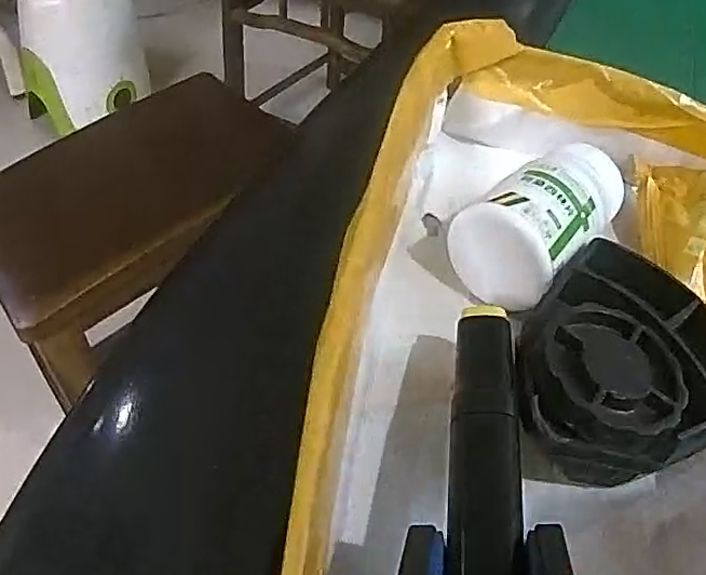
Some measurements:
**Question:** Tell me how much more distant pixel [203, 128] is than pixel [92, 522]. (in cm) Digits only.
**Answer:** 57.3

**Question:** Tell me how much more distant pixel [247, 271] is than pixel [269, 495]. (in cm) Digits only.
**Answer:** 4.9

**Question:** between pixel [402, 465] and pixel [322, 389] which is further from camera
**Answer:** pixel [402, 465]

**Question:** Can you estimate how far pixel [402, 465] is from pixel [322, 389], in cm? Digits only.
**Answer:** 4.8

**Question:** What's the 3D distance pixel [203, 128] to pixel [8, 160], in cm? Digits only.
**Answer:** 98.7

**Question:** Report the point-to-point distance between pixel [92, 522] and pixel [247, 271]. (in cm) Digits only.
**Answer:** 8.8

